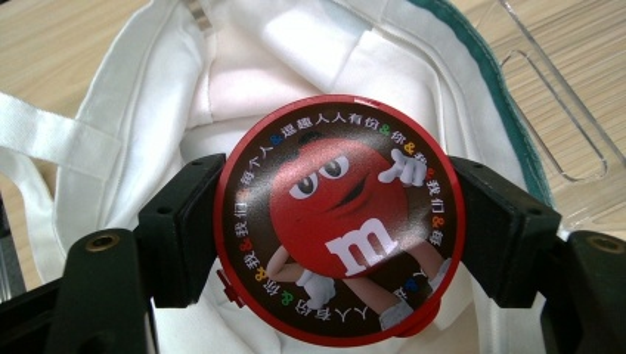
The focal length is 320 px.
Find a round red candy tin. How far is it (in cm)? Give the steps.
Pixel: (340, 211)
Edges: (214, 221), (464, 221)
Size in the image = 464 − 214 = 250 px
Actual size ≈ 5.7 cm
Distance from the camera = focal length × actual size ÷ size in the image = 320 × 5.7 ÷ 250 = 7.3 cm
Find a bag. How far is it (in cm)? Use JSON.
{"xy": [192, 80], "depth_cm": 21.4}
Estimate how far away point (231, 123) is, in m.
0.246
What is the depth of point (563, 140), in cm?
23.6
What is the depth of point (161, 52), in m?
0.204
